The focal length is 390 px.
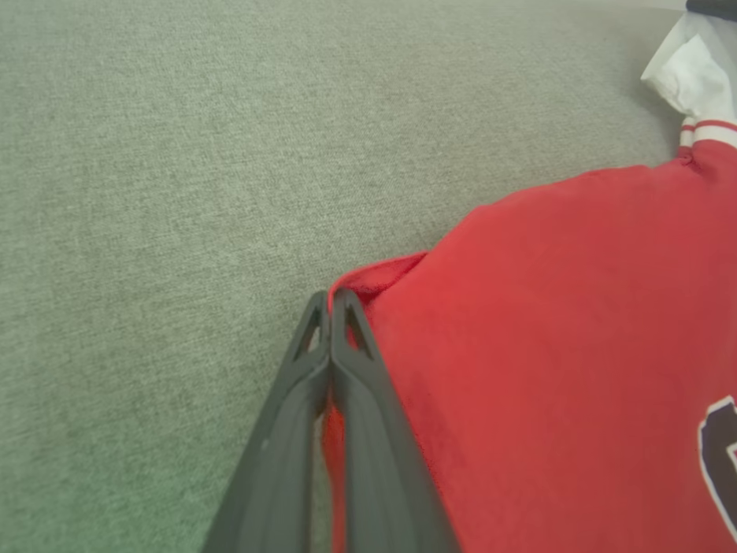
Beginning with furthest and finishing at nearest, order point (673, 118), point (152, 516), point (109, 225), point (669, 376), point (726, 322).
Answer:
point (673, 118), point (726, 322), point (669, 376), point (109, 225), point (152, 516)

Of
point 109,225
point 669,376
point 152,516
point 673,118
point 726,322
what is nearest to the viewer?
point 152,516

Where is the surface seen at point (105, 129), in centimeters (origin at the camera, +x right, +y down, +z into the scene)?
(-9.9, -5.6, 13.5)

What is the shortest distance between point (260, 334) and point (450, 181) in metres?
0.108

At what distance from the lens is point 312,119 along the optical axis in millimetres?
168

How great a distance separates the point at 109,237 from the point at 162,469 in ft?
0.242

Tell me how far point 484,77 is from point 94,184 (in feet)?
0.685

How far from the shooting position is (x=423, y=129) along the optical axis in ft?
0.612

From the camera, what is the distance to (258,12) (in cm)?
20.8

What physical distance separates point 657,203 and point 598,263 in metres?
0.066

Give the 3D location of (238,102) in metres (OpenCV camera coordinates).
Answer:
(-0.055, -0.075, 0.161)

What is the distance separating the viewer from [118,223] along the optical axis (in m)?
0.118

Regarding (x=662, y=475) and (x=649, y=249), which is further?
(x=649, y=249)

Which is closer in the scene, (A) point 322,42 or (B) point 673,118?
(A) point 322,42

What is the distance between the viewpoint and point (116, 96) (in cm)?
14.5

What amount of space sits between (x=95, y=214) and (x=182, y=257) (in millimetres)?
33

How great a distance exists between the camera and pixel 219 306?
115 mm

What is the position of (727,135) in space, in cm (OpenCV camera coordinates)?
(20.6, -8.1, 23.3)

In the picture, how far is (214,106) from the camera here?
0.156m

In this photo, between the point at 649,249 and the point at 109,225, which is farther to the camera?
the point at 649,249

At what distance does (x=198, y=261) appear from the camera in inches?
4.72

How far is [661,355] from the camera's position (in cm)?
15.7

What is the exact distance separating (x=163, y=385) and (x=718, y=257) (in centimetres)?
25.0
